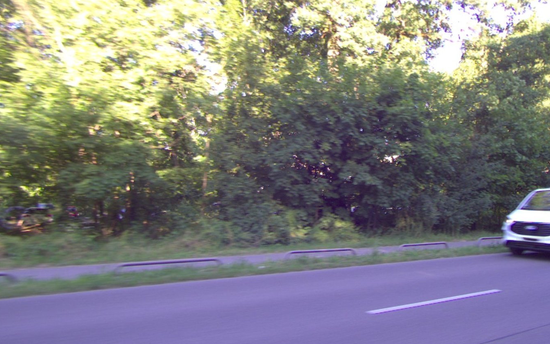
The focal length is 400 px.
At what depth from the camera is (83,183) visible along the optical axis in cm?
1174

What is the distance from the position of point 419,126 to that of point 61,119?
1182cm

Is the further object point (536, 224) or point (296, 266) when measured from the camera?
point (536, 224)

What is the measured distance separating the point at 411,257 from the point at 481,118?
13695mm

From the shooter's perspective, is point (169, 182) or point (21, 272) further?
point (169, 182)

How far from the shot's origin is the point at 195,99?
38.6 feet

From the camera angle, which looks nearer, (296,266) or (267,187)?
(296,266)

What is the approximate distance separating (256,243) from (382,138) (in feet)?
20.1

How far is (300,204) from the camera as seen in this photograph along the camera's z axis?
15.5 metres

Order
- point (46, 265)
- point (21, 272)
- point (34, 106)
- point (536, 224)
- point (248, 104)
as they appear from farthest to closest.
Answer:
point (248, 104)
point (34, 106)
point (536, 224)
point (46, 265)
point (21, 272)

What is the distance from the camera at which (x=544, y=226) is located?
11.0 meters

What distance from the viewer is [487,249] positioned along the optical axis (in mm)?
11404

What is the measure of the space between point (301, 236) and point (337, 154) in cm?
368

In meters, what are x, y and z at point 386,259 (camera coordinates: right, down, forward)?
(2.66, 1.98, 9.36)

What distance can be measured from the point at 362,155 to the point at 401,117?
3.57 metres

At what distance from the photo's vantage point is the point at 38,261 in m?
9.41

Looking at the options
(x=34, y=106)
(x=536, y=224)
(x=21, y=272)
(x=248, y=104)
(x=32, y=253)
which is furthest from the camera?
(x=248, y=104)

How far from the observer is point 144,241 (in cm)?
1282

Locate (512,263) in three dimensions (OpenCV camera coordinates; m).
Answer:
(5.56, 2.05, 9.16)

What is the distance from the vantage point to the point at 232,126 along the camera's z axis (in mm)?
15261

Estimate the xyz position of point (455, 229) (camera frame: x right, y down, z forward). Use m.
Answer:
(8.29, 2.54, 18.06)

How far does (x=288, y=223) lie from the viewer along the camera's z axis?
13.8 meters

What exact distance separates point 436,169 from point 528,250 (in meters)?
7.98
